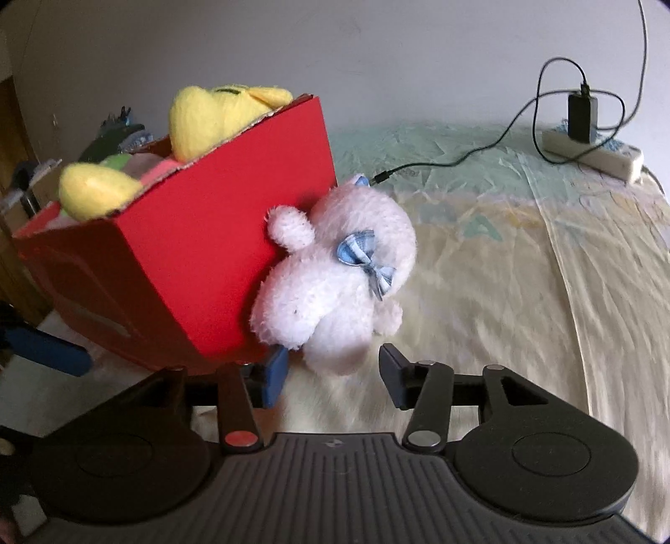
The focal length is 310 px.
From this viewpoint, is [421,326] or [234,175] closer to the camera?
[234,175]

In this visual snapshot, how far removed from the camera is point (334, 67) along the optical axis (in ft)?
1.608

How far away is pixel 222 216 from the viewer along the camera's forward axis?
0.457 ft

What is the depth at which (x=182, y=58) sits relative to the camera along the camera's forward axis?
573mm

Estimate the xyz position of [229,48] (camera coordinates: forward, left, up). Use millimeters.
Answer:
(513, 212, 495)

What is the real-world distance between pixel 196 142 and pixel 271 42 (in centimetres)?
53.7

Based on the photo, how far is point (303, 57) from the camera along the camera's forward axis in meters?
0.486

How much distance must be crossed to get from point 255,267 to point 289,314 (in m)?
0.042

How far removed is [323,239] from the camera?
16.1 cm

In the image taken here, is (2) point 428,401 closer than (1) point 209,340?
Yes

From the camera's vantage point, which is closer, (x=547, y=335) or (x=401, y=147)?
(x=547, y=335)

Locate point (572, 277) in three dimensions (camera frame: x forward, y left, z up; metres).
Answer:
(0.166, -0.165, 0.002)

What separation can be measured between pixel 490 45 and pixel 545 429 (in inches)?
23.14

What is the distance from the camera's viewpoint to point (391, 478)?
46mm

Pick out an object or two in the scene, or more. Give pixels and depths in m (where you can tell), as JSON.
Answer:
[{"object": "white plush", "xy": [335, 272], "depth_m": 0.150}, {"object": "bed sheet", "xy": [523, 293], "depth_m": 0.170}, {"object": "little blue checked bow", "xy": [364, 255], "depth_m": 0.153}, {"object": "power strip", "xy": [599, 154]}]

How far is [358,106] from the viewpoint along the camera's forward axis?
0.528 meters

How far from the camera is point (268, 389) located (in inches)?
3.65

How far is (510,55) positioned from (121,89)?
1053 millimetres
